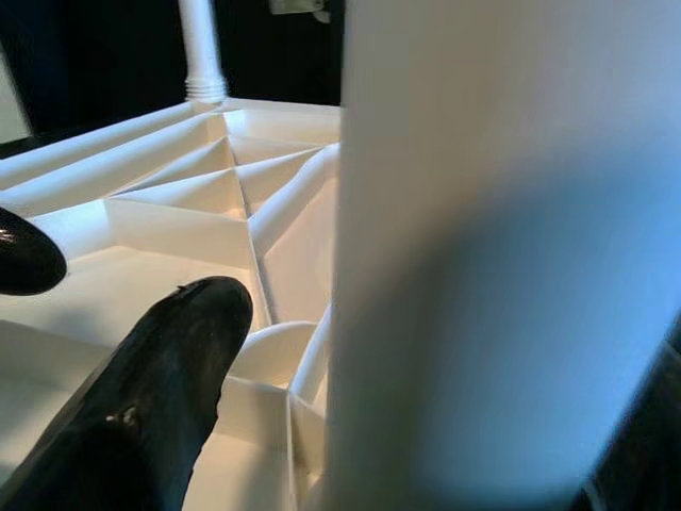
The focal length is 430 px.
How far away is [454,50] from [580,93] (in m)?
0.01

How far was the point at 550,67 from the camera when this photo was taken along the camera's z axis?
0.04 m

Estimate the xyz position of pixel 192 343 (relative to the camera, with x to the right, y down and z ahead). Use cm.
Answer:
(-2.5, 1.6, 7.2)

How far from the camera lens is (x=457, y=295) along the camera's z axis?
1.84 inches

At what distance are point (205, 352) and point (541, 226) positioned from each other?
59mm

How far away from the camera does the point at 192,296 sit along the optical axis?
0.08m

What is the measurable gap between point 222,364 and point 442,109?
6.4 cm

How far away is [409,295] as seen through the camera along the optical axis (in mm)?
50

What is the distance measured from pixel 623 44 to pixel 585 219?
1.5 cm

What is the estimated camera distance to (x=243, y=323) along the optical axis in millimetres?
92

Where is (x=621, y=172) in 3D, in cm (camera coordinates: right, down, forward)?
(2.5, -0.7, 3.8)

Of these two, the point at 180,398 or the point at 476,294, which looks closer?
the point at 476,294

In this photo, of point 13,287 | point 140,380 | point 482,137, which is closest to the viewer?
point 482,137

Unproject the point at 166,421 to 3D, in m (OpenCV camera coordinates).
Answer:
(-0.026, 0.025, 0.063)

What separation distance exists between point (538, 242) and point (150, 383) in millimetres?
55

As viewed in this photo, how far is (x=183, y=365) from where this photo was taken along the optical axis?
0.07 meters

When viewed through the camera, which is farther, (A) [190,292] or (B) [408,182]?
(A) [190,292]

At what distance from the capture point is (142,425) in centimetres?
5.9

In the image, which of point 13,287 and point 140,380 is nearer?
point 140,380

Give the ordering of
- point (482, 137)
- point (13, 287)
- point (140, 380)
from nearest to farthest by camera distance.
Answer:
point (482, 137)
point (140, 380)
point (13, 287)

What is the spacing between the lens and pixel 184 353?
0.227 ft

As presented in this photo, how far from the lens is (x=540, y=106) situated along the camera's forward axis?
0.04 m
